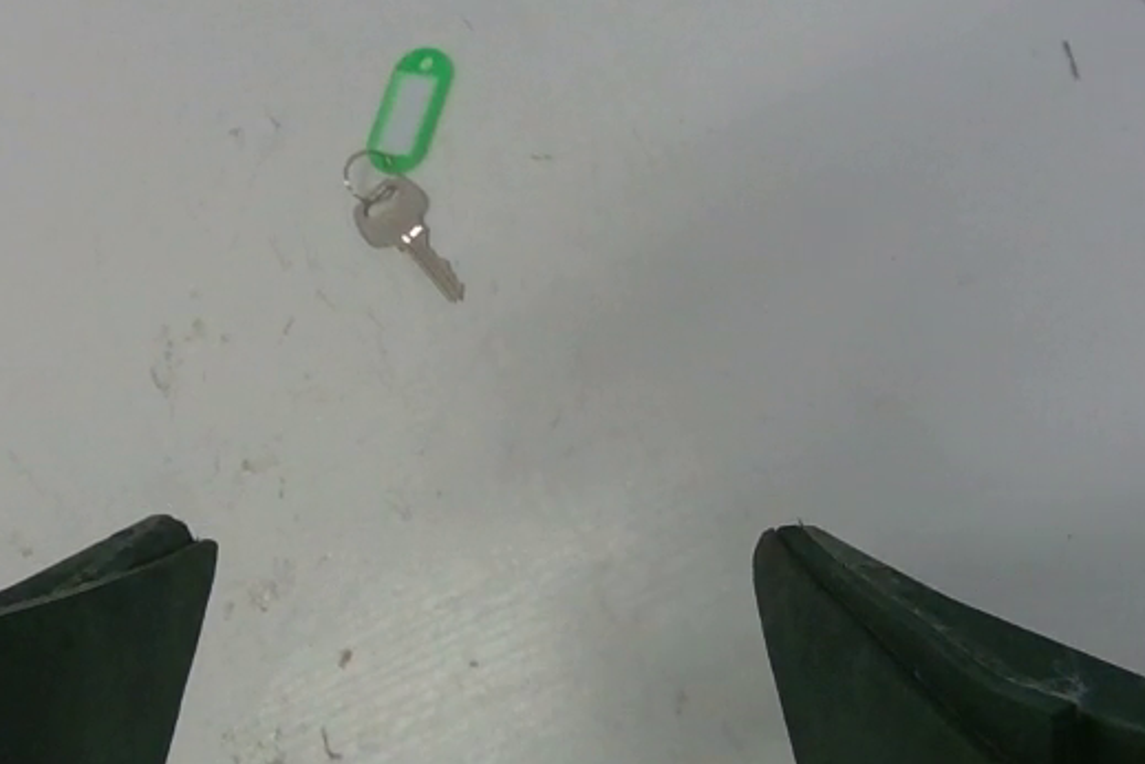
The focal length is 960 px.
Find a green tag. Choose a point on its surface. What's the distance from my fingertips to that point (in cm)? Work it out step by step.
Where the fingertips would meet: at (476, 536), depth ~ 14.9 cm
Green tag: at (422, 71), depth ~ 34.7 cm
Forward = object depth - fingertip depth = 34.7 - 14.9 = 19.8 cm
Right of the fingertips ~ -2.4 cm
Down from the fingertips ~ -14.4 cm
Distance = sqrt(forward**2 + right**2 + down**2) = sqrt(19.8**2 + (-2.4)**2 + (-14.4)**2) = 24.6 cm
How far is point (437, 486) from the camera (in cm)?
31.2
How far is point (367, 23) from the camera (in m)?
0.358
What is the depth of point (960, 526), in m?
0.270
